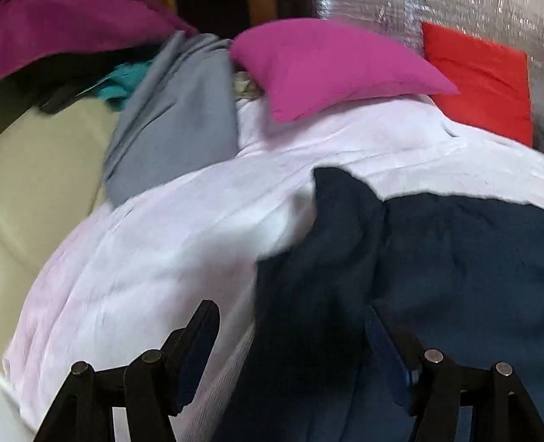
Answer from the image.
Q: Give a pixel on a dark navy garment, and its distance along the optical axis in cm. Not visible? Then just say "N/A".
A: (461, 285), 16.0 cm
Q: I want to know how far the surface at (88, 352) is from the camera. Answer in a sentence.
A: The surface at (88, 352) is at a depth of 21.0 cm.
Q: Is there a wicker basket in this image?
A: no
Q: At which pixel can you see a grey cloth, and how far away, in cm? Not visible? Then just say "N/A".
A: (171, 123), 41.3 cm
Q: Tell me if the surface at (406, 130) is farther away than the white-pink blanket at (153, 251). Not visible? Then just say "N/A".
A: yes
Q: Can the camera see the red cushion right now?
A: yes
